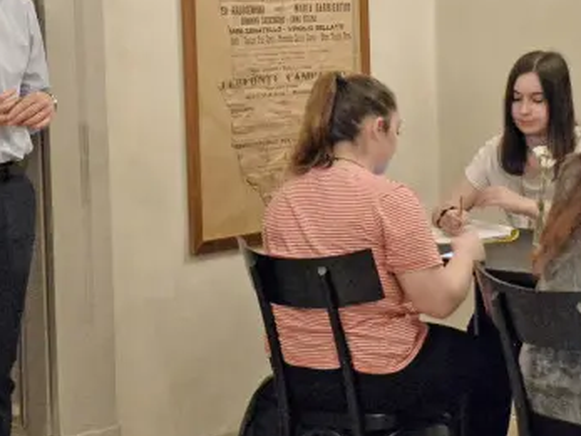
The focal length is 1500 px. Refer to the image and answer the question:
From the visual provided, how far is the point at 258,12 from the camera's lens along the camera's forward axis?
15.4 ft

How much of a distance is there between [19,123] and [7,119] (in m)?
0.05

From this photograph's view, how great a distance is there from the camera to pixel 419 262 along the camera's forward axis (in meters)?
3.40

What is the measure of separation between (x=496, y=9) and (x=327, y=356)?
2016mm

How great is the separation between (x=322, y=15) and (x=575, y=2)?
0.83 m

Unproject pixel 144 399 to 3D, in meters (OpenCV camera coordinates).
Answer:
(-0.43, 0.54, 4.50)

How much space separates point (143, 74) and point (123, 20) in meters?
0.17

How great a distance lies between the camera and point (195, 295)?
4611mm

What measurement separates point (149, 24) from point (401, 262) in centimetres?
140

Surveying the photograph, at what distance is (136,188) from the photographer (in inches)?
174

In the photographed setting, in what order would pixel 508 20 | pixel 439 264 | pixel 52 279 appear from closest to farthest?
1. pixel 439 264
2. pixel 52 279
3. pixel 508 20

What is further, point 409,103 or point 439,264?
point 409,103

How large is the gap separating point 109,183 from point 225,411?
91 centimetres

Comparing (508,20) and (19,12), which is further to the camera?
(508,20)

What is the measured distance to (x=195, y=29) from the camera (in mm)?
4530

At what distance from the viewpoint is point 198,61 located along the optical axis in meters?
4.55

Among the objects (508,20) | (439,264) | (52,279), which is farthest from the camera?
(508,20)

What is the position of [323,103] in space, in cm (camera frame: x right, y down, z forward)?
(8, -27, 350)

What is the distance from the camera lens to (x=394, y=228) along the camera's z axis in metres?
3.40

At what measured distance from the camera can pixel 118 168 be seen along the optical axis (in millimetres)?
4371

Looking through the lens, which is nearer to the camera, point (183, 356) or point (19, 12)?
point (19, 12)

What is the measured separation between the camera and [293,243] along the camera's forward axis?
3.53 metres

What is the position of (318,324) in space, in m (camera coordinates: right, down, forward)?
(0.07, 0.25, 3.51)
